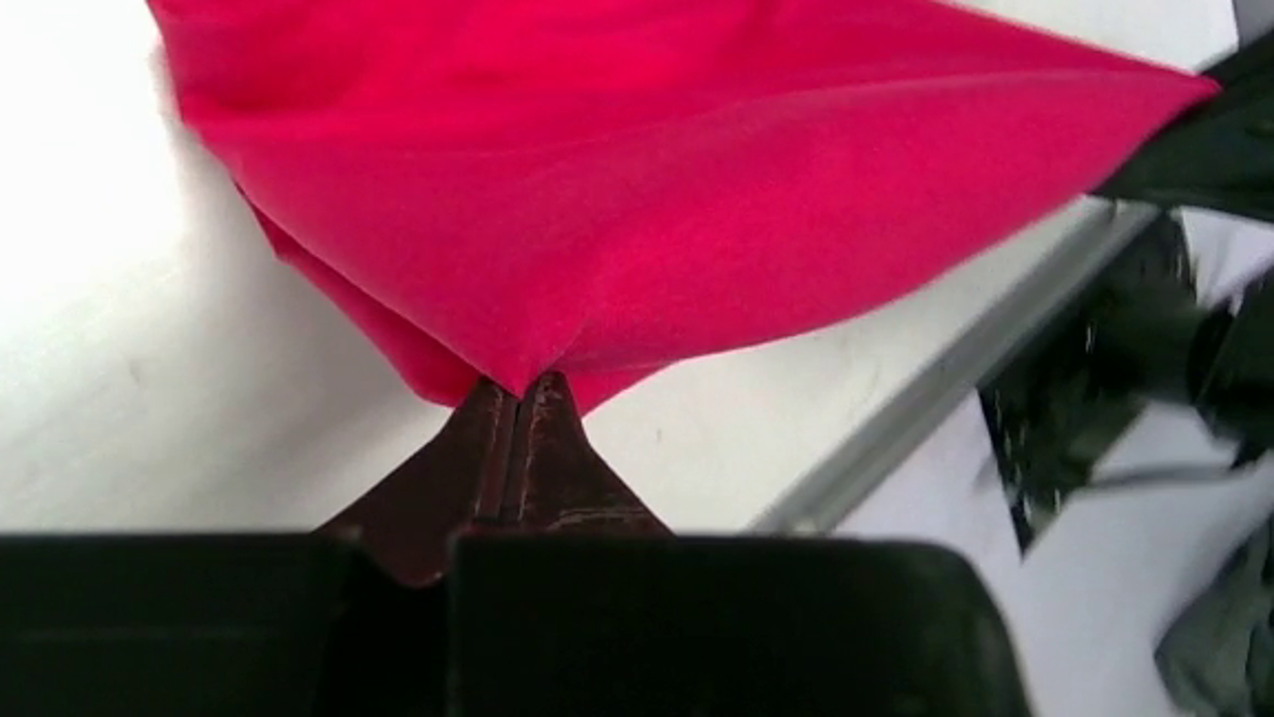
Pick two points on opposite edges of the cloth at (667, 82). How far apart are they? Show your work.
True span ≈ 27.5 cm
Edge pixels: (171, 82), (1213, 82)
Span in pixels = 1213 − 171 = 1042 px
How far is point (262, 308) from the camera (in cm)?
28.0
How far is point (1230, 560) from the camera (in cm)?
63.5
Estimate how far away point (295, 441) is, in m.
0.29
